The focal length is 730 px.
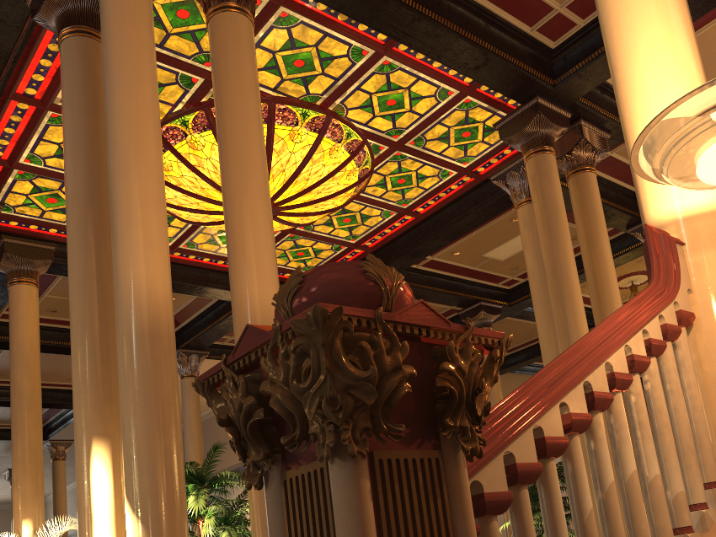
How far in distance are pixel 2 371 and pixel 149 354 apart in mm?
12867

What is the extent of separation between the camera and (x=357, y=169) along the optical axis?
9675 mm

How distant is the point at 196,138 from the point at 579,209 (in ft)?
14.8

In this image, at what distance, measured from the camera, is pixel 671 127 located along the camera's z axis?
6.23 ft

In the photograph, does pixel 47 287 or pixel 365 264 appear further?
pixel 47 287

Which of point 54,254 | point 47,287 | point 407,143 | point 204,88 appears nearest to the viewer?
point 204,88

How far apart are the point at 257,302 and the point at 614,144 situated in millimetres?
6235

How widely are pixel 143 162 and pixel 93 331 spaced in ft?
4.01

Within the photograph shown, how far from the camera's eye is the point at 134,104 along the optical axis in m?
5.27

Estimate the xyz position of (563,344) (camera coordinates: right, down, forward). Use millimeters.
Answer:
(2217, 796, 7752)

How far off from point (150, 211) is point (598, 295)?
215 inches

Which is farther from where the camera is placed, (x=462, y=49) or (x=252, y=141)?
(x=462, y=49)

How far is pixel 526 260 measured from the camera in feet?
31.1

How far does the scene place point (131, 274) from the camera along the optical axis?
4786 mm

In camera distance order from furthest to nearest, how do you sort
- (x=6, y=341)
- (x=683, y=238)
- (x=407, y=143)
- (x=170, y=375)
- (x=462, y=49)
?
(x=6, y=341) > (x=407, y=143) > (x=462, y=49) > (x=170, y=375) > (x=683, y=238)

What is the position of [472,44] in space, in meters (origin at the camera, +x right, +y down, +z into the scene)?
(1.12, -2.17, 7.71)

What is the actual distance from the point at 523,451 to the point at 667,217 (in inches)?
57.2

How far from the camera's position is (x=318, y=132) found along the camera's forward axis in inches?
350

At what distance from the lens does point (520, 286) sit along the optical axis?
1470cm

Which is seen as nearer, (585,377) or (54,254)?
(585,377)

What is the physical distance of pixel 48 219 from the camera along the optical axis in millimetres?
10427

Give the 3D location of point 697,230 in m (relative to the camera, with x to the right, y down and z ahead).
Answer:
(1.25, -0.14, 2.69)

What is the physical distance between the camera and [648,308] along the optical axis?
2.38 metres
